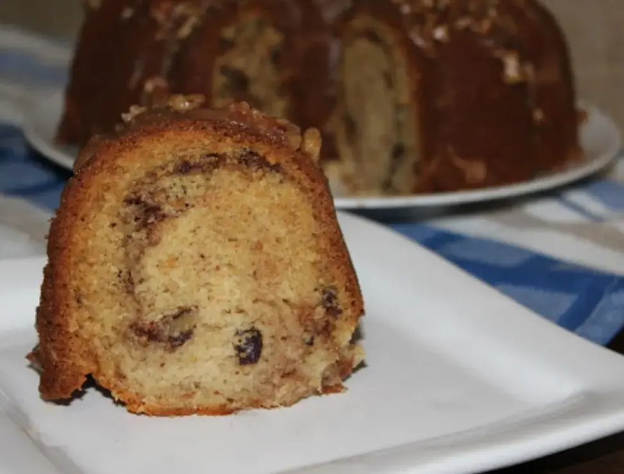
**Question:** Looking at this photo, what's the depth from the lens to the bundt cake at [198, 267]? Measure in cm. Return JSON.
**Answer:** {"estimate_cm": 43.5}

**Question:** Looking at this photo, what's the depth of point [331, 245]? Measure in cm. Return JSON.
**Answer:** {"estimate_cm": 44.3}

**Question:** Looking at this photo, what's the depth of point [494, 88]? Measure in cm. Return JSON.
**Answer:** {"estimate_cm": 64.3}

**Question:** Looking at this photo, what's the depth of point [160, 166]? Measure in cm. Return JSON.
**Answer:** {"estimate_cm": 43.1}

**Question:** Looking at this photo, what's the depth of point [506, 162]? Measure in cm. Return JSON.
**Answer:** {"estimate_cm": 64.5}

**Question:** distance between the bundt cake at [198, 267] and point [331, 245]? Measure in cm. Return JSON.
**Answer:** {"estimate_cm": 4.0}

